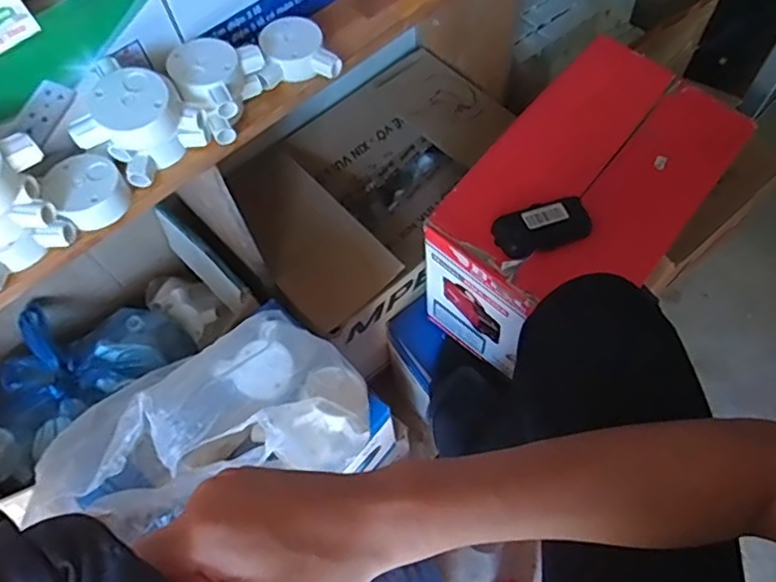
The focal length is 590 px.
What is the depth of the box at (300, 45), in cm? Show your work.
Opposite edges: (264, 58), (340, 58)
Real size ~ 8.1 cm
Size in the image = 340 - 264 = 76 px
Depth = focal length * real size / size in the image = 590 * 8.1 / 76 = 62.9 cm
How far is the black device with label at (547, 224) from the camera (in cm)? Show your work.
Opposite edges: (495, 243), (588, 213)
Real size ~ 10.9 cm
Size in the image = sqrt((588 - 495)**2 + (243 - 213)**2) = 98 px
Depth = focal length * real size / size in the image = 590 * 10.9 / 98 = 65.6 cm
